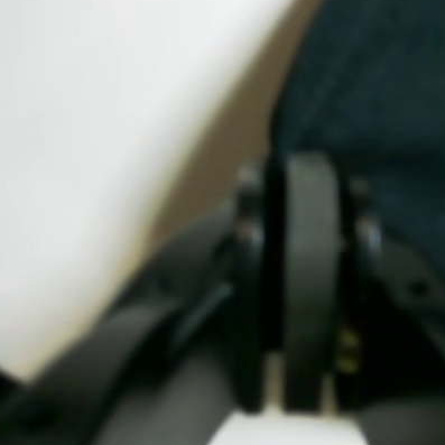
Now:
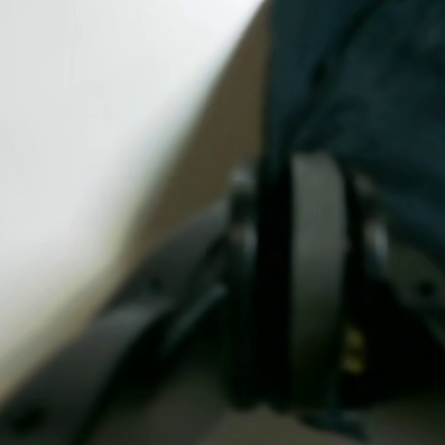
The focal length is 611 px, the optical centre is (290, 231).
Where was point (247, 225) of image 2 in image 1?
on the gripper
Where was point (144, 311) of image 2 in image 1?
on the gripper
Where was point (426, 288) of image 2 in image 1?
on the gripper
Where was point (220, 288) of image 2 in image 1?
on the gripper
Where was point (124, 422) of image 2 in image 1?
on the gripper
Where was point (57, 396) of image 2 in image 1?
on the gripper
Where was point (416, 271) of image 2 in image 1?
on the gripper
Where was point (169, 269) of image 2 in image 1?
on the gripper
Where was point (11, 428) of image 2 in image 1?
on the gripper
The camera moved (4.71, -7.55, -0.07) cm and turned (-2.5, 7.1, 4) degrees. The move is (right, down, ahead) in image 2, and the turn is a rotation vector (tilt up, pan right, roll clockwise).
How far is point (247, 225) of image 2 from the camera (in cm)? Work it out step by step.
Match in image 1: it moves with the camera, so can't triangulate
Depth ≈ 10.0 cm
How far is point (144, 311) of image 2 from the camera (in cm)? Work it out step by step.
Match in image 1: it moves with the camera, so can't triangulate
Depth ≈ 8.2 cm
